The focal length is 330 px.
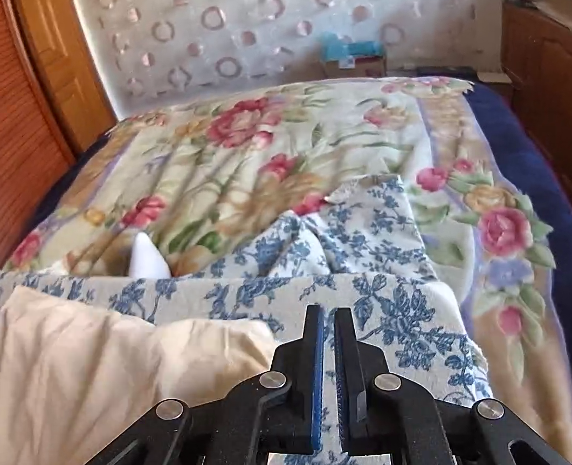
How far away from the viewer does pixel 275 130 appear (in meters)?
0.913

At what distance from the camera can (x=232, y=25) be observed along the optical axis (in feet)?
5.096

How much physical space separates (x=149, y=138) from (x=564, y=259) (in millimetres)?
1219

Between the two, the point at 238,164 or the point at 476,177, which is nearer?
the point at 476,177

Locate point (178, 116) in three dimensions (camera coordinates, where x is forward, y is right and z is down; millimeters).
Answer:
(1169, -417, -436)

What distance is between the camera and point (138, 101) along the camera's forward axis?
1.943 m

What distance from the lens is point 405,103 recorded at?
0.897m

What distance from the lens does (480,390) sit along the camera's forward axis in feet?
0.440

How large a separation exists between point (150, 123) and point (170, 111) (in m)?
0.108

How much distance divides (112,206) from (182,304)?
0.764 metres

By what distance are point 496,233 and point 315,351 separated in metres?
0.555

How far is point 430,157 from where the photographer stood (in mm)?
692

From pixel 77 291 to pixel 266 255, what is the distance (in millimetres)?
275

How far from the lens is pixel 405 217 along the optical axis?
1.780ft

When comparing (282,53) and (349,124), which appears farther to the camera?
(282,53)

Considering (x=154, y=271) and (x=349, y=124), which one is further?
(x=349, y=124)

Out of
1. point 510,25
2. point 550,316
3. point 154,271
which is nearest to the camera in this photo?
point 550,316

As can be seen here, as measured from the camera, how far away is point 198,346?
0.497 ft

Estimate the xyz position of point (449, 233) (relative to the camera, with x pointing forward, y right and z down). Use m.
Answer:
(0.536, 0.287, 0.002)

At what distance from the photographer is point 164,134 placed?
3.574 ft

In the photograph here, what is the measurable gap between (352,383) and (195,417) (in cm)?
4.2

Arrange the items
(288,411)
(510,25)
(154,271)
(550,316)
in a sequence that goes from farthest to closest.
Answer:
(510,25), (154,271), (550,316), (288,411)

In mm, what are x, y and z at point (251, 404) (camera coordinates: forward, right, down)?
(71, -9, 40)
